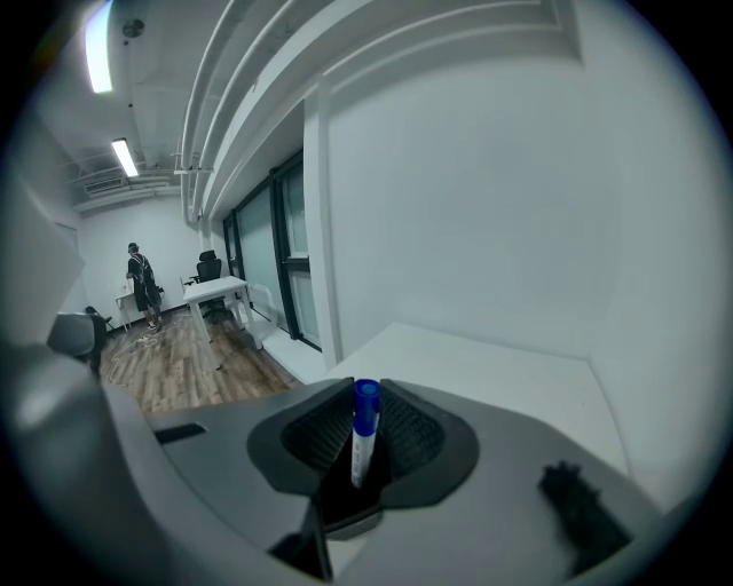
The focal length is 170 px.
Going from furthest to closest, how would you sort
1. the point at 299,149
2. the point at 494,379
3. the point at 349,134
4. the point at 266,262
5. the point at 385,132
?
1. the point at 266,262
2. the point at 299,149
3. the point at 349,134
4. the point at 385,132
5. the point at 494,379

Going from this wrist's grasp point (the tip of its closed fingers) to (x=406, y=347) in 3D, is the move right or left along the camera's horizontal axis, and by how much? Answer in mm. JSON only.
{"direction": "right", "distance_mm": 109}

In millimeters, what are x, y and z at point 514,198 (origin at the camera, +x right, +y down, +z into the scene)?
(340, -220, 299)

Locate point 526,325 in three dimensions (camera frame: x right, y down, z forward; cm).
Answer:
(40.7, 8.4, 34.9)

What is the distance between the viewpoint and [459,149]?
33.6 cm

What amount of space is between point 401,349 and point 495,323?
26.7cm

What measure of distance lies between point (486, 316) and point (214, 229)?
4.460 metres

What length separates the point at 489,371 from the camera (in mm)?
319

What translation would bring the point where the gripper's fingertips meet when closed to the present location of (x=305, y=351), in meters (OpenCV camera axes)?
(-0.573, 0.491, 1.389)

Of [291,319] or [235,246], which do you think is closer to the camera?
[291,319]

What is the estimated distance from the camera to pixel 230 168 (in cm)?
132.6

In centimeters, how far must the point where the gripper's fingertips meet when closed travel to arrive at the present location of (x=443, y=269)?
43.3

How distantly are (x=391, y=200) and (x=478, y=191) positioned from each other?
0.255m

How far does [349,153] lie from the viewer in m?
0.540

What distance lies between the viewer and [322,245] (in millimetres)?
698

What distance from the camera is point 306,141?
60.4 centimetres

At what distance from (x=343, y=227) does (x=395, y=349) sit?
19.50 inches

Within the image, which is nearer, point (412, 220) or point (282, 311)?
point (412, 220)

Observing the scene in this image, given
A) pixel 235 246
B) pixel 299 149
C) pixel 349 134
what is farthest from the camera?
pixel 235 246

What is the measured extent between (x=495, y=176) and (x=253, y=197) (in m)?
2.404

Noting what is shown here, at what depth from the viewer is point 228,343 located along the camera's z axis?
1.766m

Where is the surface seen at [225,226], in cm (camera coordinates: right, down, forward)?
(-293.4, -137.7, 281.4)

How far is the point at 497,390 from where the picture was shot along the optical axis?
0.267 m

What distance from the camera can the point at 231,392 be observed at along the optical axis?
1.101 metres

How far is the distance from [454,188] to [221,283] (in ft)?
7.261

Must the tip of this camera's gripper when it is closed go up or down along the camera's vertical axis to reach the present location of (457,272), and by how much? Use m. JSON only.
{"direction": "up", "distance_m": 0.108}

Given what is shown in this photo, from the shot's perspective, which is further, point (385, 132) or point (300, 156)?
point (300, 156)
